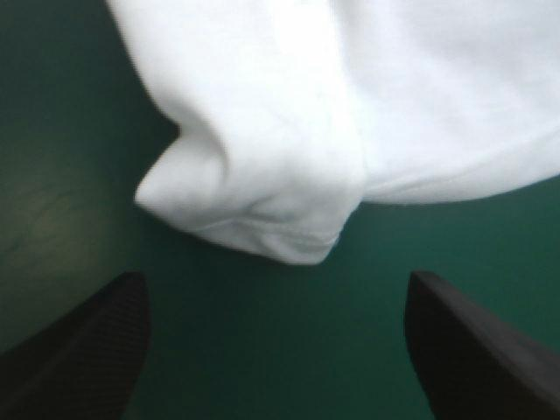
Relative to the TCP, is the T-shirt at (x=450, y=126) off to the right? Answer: yes
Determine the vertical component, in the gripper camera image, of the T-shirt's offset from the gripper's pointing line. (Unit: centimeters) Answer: 3.6 cm up
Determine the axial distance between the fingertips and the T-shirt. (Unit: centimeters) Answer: ~6.0 cm
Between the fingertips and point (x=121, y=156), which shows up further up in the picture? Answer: point (x=121, y=156)
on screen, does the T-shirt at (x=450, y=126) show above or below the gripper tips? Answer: above
